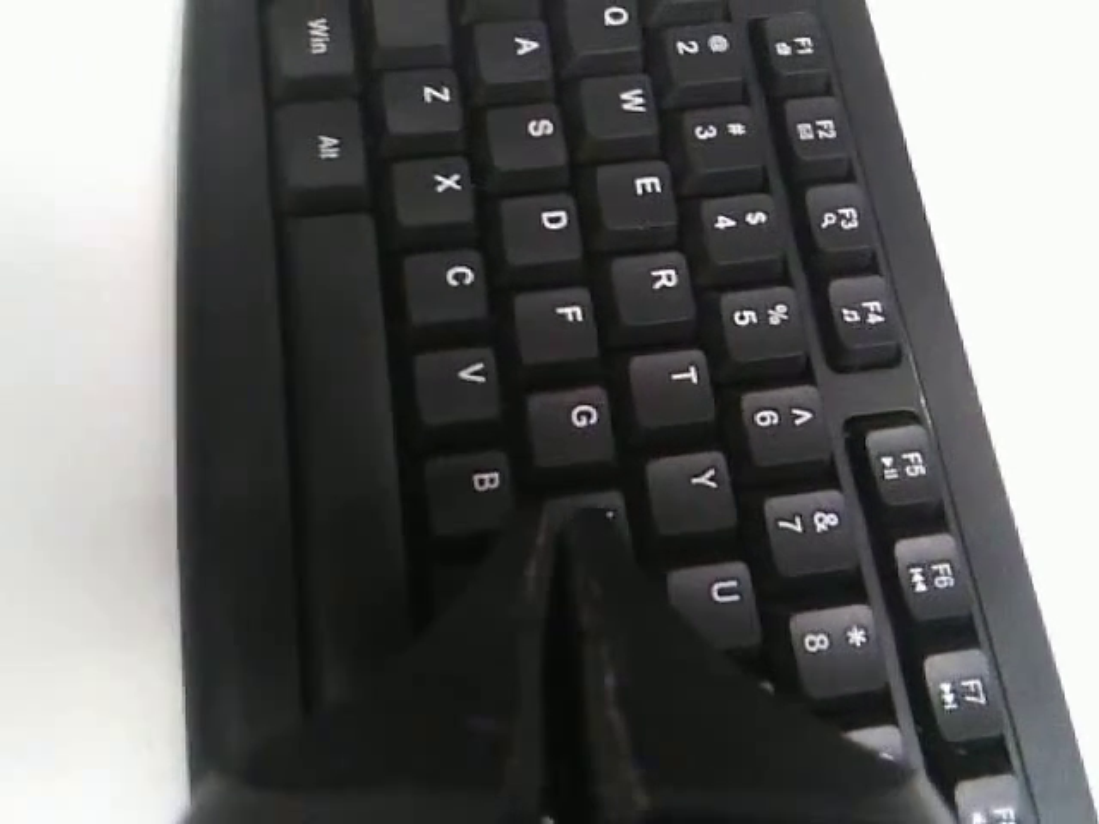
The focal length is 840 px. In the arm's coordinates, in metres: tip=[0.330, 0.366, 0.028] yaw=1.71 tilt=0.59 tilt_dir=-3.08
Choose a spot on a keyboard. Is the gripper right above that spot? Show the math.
Keyboard: at (570, 256)
Spot straight below the gripper: (547, 608)
Gap right in the picture ≈ 0.004 m
Gap up in the picture ≈ 0.063 m
Picture right, in the arm's axes = (cos(yaw), sin(yaw)) = (cos(1.71), sin(1.71)) = (-0.139, 0.990)
Picture up, in the arm's axes = (-sin(yaw), cos(yaw)) = (-0.990, -0.139)
Move = gap right × picture right + gap up × picture up = 0.004 × (-0.139, 0.990) + 0.063 × (-0.990, -0.139) = (-0.063, -0.005) m
Goal = tip + move = (0.330, 0.366) + (-0.063, -0.005) = (0.267, 0.361) m
Length of the move = √((-0.063)² + (-0.005)²) = 0.063 m
Lined up (within 0.02 m)? 0.063 ≥ 0.02, so no
